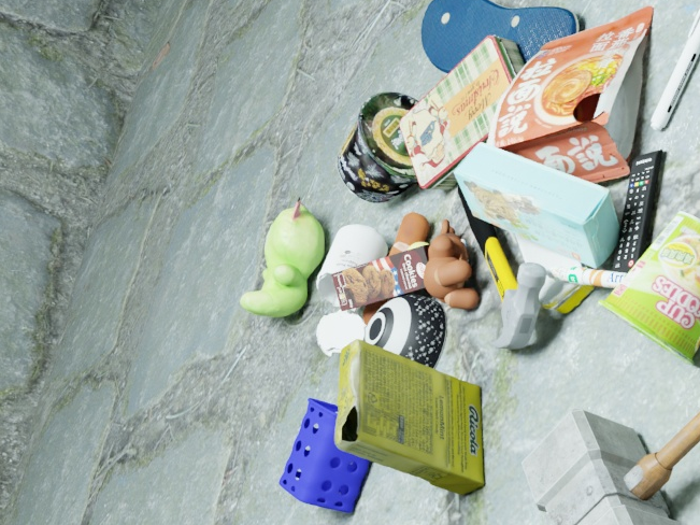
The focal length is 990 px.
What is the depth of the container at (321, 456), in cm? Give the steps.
Endpoints: (336, 405), (302, 501)
True size: about 12.7 cm
Size in the image = sqrt((336 - 302)^2 + (501 - 405)^2) = 102 px
Distance from the camera = focal length * true size / size in the image = 990 * 12.7 / 102 = 123.3 cm
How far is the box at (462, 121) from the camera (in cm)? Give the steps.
Endpoints: (410, 159), (521, 53)
True size: about 19.7 cm
Size in the image = sqrt((521 - 410)^2 + (159 - 53)^2) = 153 px
Distance from the camera = focal length * true size / size in the image = 990 * 19.7 / 153 = 127.5 cm
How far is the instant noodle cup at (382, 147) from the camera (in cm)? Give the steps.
Endpoints: (378, 93), (378, 203)
True size: about 15.4 cm
Size in the image = 203 - 93 = 110 px
Distance from the camera = focal length * true size / size in the image = 990 * 15.4 / 110 = 138.6 cm
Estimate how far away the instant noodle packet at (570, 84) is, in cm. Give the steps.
Endpoints: (601, 25), (601, 183)
True size: about 17.8 cm
Size in the image = 183 - 25 = 158 px
Distance from the camera = focal length * true size / size in the image = 990 * 17.8 / 158 = 111.5 cm
